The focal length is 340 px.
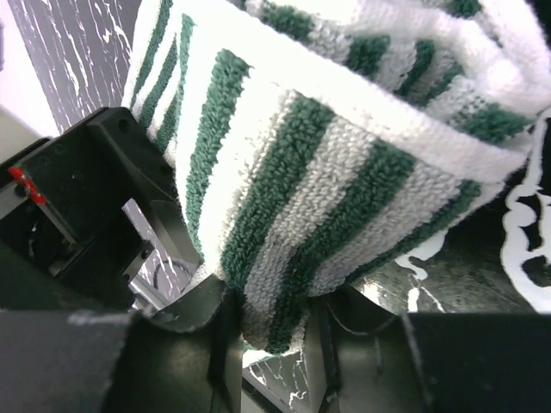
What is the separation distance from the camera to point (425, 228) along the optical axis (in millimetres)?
73

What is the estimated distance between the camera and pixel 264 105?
64 mm

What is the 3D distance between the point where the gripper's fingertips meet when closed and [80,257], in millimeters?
99

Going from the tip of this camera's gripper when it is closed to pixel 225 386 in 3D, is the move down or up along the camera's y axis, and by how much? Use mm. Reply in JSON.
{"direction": "down", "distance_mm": 18}

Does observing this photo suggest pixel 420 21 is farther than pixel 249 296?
No

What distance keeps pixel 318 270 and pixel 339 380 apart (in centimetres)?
2.9

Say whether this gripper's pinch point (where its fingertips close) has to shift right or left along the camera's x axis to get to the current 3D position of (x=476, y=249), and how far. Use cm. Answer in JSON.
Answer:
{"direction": "right", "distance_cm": 6.7}

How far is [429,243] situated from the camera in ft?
0.404

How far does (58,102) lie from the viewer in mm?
516

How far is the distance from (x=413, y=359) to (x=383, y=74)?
5.2 centimetres

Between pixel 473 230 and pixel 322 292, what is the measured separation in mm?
57

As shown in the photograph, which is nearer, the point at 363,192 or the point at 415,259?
the point at 363,192

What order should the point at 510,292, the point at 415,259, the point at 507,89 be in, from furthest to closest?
the point at 415,259
the point at 510,292
the point at 507,89

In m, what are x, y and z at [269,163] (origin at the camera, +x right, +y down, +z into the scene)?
(-0.002, -0.009, 0.069)

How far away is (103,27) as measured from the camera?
0.277 m

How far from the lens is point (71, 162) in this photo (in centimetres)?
16.0

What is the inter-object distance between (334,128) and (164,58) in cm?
10.7

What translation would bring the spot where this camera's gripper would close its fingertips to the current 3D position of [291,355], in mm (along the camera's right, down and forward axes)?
(11, 84, 89)

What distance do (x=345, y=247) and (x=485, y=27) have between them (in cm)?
5.3

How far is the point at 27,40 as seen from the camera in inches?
20.18

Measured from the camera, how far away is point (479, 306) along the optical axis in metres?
0.117

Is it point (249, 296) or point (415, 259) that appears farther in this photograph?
point (415, 259)

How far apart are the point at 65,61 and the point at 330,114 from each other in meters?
0.460

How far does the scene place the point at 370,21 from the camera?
59mm

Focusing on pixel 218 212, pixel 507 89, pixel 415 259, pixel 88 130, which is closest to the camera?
pixel 507 89

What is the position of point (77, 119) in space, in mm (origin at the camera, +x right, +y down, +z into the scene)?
(-276, -125, 458)

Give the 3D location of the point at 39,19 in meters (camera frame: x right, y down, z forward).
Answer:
(-0.301, -0.240, 0.420)
